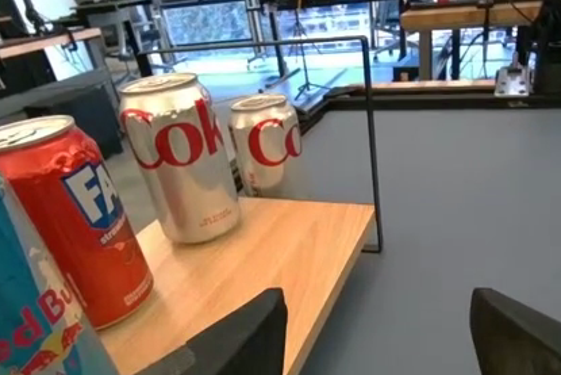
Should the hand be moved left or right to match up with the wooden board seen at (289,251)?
left
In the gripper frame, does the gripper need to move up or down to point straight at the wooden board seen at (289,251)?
Move down.
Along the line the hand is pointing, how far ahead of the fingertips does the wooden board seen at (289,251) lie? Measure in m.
Something like 0.210 m.
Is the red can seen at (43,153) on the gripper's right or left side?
The answer is left.
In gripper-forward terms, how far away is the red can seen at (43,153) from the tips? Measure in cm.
About 13.1 cm, forward only.
